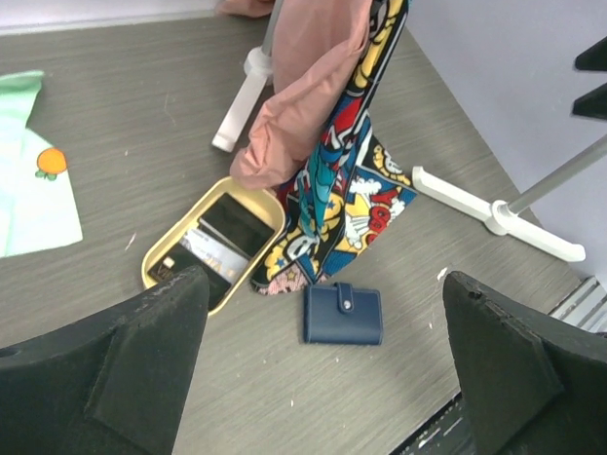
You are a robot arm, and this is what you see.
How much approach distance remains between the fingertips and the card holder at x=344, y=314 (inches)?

7

